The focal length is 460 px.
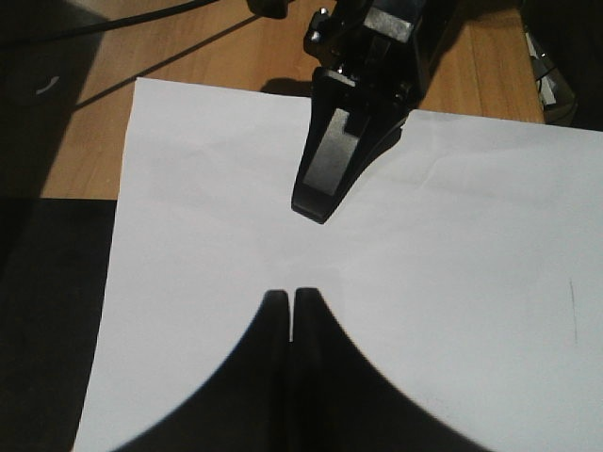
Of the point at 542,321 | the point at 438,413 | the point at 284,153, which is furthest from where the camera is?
the point at 284,153

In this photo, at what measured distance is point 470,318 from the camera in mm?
277

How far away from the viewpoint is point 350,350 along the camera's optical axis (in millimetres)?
87

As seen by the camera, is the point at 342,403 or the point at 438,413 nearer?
the point at 342,403

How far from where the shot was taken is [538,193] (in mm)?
304

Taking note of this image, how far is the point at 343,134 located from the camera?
9.61 inches

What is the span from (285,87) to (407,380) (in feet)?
0.768

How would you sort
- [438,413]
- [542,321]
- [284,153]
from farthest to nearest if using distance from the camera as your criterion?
[284,153] > [542,321] > [438,413]

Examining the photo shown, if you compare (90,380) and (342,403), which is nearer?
(342,403)

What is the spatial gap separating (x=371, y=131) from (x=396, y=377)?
0.133 meters

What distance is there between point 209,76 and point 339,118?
0.181m

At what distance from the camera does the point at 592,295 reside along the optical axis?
0.279 metres

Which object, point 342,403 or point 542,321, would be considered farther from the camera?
point 542,321

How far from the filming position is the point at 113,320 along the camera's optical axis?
29.2 centimetres

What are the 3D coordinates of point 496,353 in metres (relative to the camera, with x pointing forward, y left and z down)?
(0.262, -0.115, 0.081)

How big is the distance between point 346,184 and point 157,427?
0.197m

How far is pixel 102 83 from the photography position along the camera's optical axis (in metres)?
0.395

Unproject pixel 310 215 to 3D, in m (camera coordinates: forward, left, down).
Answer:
(0.262, -0.012, 0.004)

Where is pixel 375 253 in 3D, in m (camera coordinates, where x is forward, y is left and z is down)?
(0.291, -0.054, 0.029)

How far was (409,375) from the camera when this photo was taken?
0.265 meters

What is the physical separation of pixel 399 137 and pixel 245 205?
0.108 meters

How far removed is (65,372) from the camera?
0.287 metres

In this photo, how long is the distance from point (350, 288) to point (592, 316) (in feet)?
0.459
